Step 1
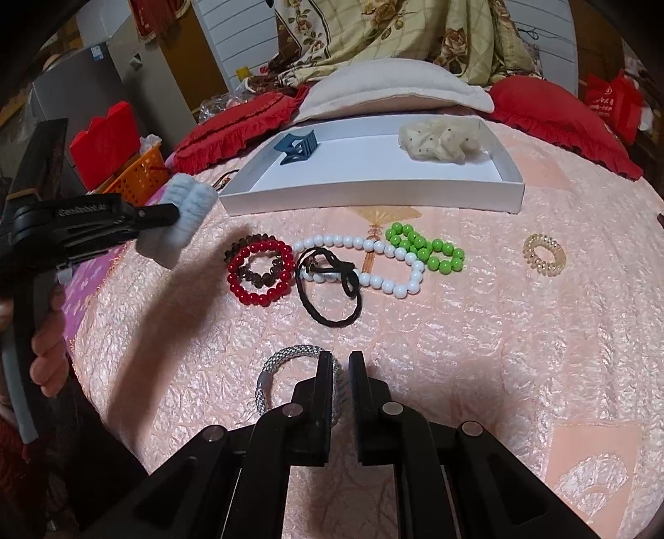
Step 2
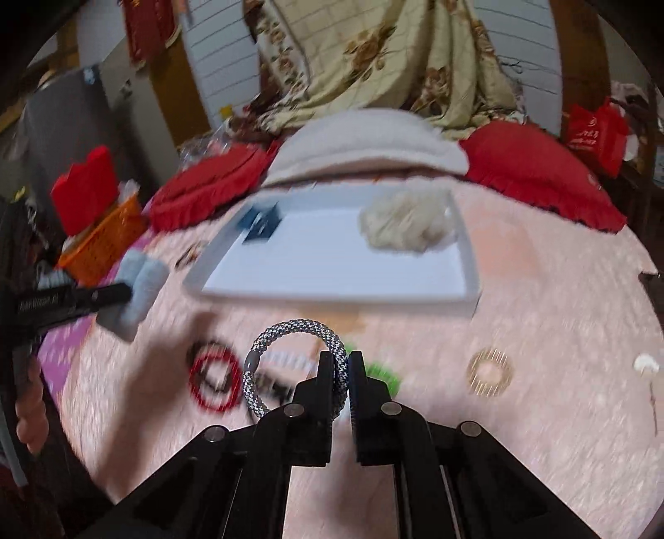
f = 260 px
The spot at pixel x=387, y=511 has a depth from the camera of 12.3 cm.
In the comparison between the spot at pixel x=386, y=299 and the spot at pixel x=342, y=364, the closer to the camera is the spot at pixel x=342, y=364.
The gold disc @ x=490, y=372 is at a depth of 17.5 cm.
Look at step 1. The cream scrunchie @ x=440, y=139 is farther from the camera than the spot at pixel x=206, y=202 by 4.8 cm.
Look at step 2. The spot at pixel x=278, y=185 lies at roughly 49.0 cm from the camera.
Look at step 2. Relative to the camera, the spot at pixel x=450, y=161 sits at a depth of 36.5 cm.
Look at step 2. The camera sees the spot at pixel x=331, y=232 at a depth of 34.4 cm.
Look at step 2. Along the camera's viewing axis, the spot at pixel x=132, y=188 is 51.2 cm out.
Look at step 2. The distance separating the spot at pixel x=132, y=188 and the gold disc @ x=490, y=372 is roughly 86.4 cm.
